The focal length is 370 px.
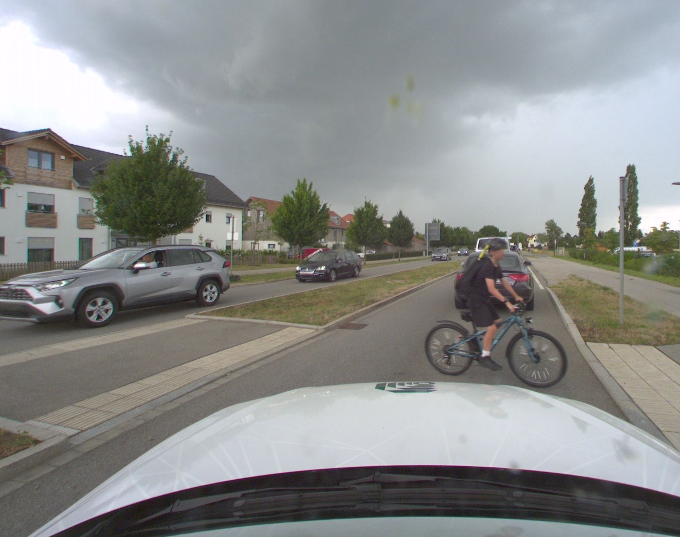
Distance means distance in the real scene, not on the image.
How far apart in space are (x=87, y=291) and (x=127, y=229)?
9994 mm

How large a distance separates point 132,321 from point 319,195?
2035 cm

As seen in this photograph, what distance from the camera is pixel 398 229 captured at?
161ft

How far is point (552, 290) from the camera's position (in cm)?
1046

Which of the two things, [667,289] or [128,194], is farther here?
[128,194]

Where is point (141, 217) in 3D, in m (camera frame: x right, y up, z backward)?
(-8.16, 2.18, -16.94)

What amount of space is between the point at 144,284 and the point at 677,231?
3591 cm

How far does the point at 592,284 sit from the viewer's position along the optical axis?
12.8m

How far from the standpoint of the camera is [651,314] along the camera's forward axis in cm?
608

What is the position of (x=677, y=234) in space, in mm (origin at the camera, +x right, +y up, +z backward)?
(27559, 2647, -25714)

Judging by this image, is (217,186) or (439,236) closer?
(217,186)

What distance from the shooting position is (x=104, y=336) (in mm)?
7175

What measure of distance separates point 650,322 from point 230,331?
765 cm

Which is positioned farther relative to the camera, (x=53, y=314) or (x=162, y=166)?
(x=162, y=166)

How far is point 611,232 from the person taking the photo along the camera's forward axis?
39649mm

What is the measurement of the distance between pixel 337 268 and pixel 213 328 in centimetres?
1024

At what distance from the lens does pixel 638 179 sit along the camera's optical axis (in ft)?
193

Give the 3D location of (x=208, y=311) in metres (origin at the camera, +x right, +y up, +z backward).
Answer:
(-2.85, -0.92, -8.90)

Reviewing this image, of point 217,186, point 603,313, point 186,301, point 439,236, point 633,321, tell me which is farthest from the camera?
point 439,236

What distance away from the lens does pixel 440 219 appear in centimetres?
7026

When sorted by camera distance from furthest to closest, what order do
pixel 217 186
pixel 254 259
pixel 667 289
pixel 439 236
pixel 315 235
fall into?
pixel 439 236, pixel 217 186, pixel 254 259, pixel 315 235, pixel 667 289

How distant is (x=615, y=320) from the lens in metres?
5.94

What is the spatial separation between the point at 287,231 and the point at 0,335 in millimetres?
20179
